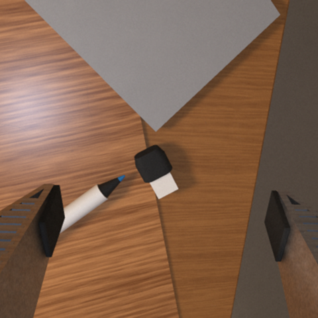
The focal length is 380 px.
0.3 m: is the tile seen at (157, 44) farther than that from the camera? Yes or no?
No

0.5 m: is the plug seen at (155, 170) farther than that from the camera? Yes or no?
No

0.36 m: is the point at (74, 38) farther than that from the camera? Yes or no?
No

